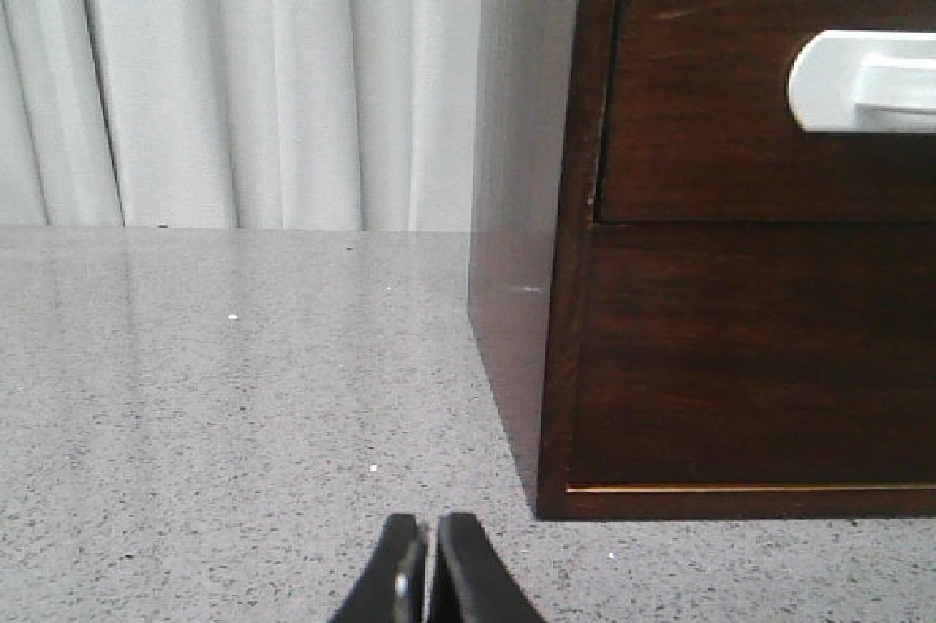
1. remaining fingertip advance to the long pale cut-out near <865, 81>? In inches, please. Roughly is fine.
Around 6 inches to go.
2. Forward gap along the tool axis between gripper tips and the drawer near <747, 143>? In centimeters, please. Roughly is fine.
16 centimeters forward.
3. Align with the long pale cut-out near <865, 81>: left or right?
Pretty sure it's right.
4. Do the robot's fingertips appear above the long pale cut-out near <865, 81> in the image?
No.
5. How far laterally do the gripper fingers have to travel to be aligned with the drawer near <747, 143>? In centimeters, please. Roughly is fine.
I'd say 11 centimeters to the right.
